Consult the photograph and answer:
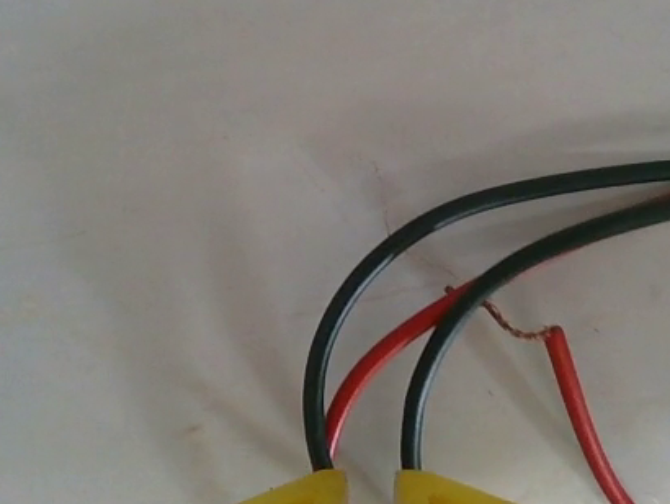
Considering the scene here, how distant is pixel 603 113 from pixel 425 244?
35 millimetres

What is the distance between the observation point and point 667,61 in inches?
3.87

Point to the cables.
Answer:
(314,380)

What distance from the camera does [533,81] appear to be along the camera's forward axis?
101mm

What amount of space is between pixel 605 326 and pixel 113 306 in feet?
0.27

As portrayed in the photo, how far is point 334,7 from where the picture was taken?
0.10 metres

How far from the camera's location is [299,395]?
0.11m

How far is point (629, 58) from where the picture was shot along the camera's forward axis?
99mm

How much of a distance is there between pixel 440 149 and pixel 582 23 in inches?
1.15

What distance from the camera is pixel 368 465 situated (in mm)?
110

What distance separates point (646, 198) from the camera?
3.97 inches

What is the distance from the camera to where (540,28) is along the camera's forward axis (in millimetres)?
99

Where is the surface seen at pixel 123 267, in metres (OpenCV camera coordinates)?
(-0.036, 0.003, 0.111)

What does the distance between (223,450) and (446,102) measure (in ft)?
0.23

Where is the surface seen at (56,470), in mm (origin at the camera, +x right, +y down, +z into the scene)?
(-50, 39, 117)
